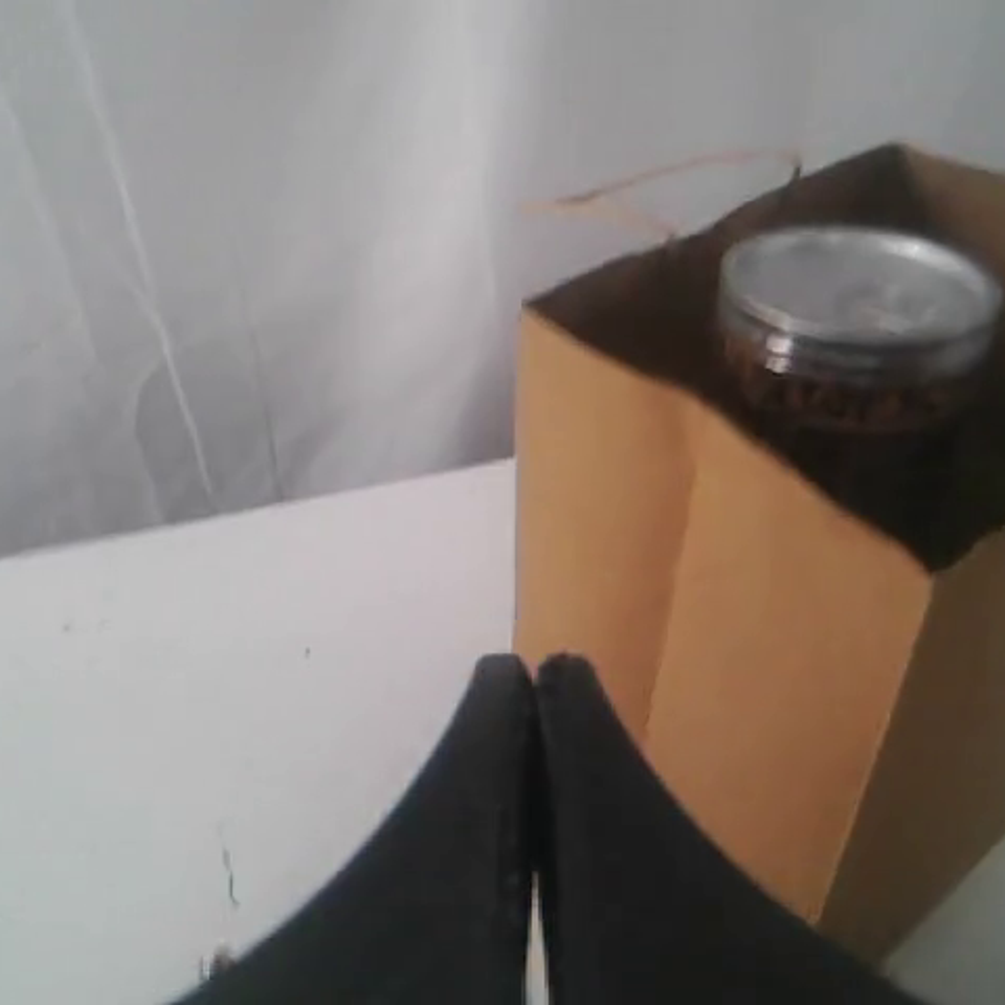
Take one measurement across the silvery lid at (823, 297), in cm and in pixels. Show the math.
True size ≈ 7.3 cm
Edge pixels: (722, 295), (998, 303)
Size in pixels = √((998 − 722)² + (303 − 295)²) = 276 px
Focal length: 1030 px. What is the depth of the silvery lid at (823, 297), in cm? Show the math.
Distance from the camera = focal length × true size ÷ size in pixels = 1030 × 7.3 ÷ 276 = 27.2 cm
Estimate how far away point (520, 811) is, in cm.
8.6
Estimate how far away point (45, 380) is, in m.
0.669
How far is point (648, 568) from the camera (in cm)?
29.7
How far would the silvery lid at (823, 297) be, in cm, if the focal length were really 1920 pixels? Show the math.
Distance from the camera = focal length × true size ÷ size in pixels = 1920 × 7.3 ÷ 276 = 50.8 cm
